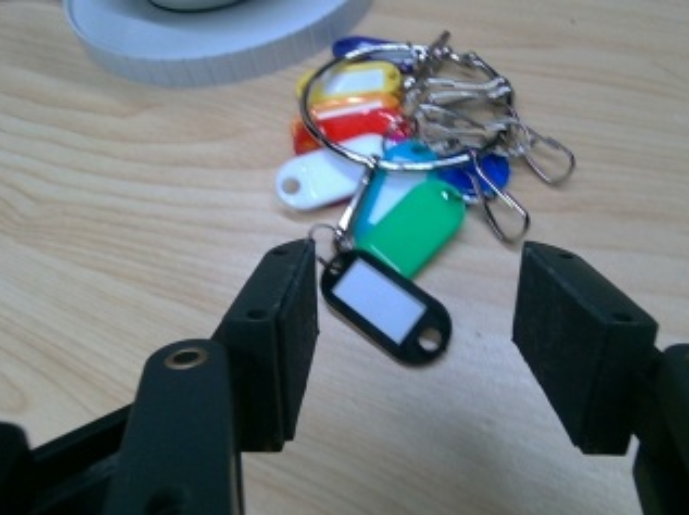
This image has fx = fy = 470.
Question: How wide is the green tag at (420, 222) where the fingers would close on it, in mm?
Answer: Approximately 21 millimeters

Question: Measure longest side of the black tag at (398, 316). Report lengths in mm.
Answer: Approximately 47 millimeters

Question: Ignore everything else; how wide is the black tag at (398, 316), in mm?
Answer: Approximately 23 millimeters

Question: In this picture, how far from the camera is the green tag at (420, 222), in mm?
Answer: Approximately 161 millimeters

